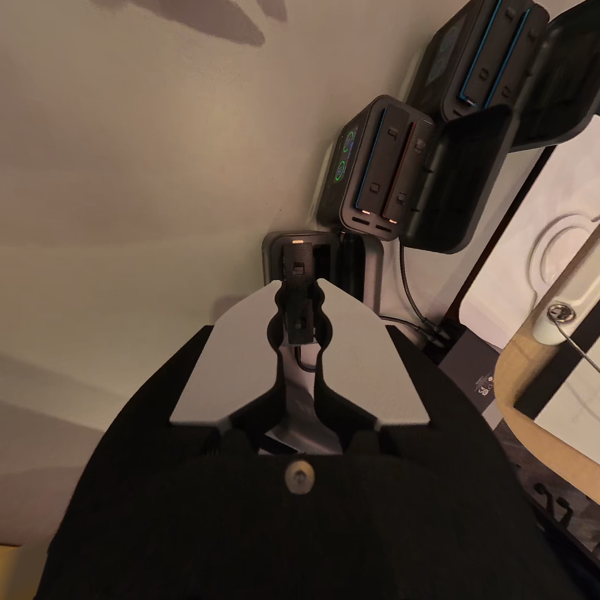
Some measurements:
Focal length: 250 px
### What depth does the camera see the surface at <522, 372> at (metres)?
0.159 metres.

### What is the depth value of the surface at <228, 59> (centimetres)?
15.9 centimetres.

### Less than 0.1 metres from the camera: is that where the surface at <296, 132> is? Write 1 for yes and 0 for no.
0

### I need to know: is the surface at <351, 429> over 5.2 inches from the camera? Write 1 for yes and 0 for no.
0

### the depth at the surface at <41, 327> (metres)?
0.177 metres.

